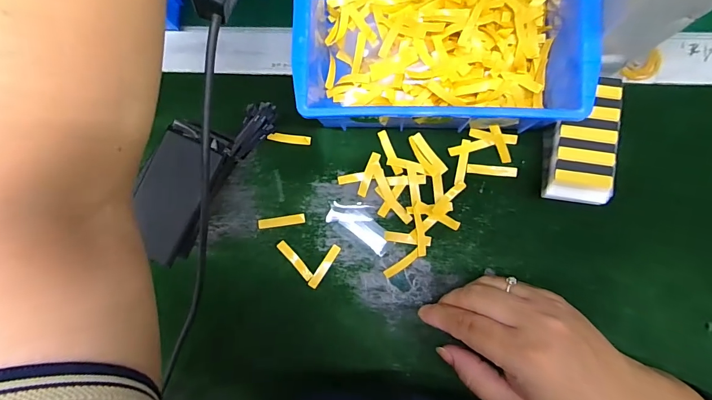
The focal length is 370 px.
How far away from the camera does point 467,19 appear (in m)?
0.273

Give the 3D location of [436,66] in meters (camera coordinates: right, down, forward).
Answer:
(0.061, -0.101, 0.277)

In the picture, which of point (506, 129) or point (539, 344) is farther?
point (506, 129)

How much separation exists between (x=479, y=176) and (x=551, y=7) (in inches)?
5.54

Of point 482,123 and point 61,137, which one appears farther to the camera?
point 482,123

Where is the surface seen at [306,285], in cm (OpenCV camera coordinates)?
(-4.1, 7.0, 30.1)

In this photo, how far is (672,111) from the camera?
37.0 cm

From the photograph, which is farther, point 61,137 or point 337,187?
point 337,187

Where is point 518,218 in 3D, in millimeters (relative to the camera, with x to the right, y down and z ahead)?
(129, 15, 292)

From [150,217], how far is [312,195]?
12.0 cm

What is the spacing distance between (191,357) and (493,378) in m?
0.238

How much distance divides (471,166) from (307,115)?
14.1 cm

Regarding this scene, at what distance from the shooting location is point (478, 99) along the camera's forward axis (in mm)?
280

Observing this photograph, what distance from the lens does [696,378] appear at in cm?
27.4

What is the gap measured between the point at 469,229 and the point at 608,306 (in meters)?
0.121

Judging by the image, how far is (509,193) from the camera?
0.296 m

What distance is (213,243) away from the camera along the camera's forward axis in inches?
12.24

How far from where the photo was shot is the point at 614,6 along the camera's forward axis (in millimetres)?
228

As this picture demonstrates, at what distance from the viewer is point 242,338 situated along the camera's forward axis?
302 mm

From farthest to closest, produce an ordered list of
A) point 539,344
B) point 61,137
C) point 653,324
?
1. point 653,324
2. point 539,344
3. point 61,137

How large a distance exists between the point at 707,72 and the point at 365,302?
32.7 centimetres

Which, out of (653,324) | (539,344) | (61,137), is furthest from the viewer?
(653,324)

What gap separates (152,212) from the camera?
246 millimetres
